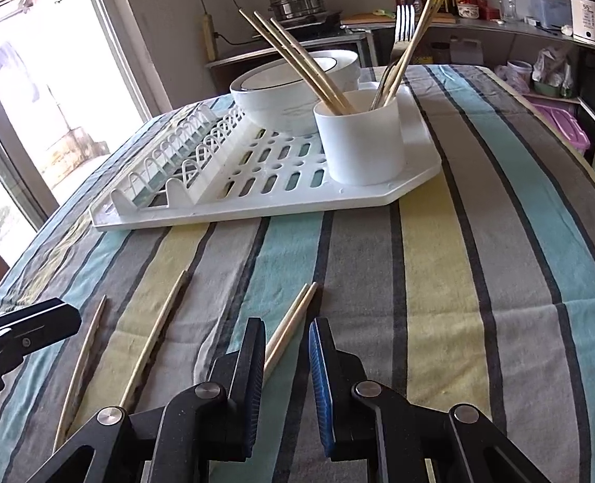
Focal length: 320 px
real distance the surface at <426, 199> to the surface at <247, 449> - 0.223 m
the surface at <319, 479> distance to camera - 0.116 m
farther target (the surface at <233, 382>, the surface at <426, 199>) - the surface at <426, 199>
